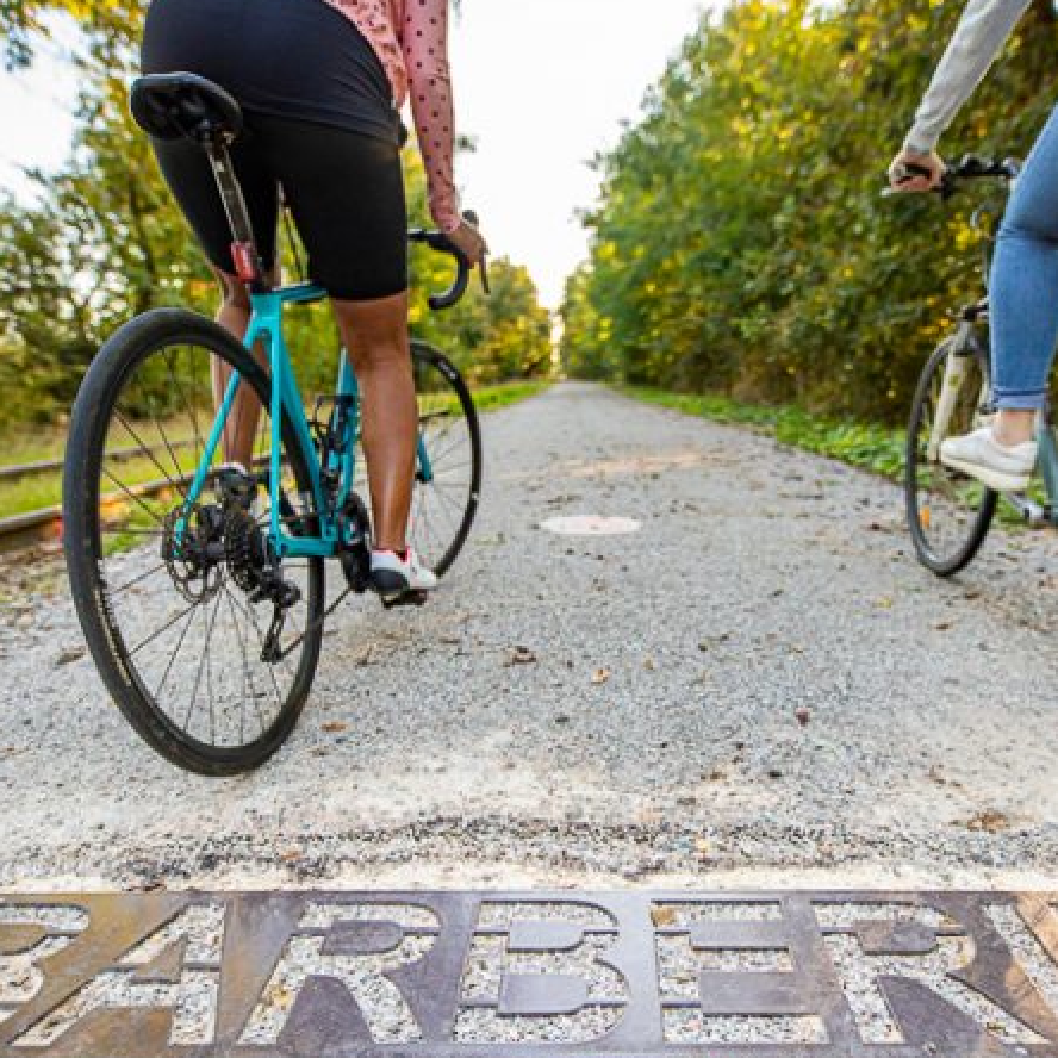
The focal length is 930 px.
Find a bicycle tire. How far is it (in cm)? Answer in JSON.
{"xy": [96, 568], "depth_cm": 120.1}
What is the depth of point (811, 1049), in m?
0.94
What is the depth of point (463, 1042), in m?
0.95
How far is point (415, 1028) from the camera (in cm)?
96.4
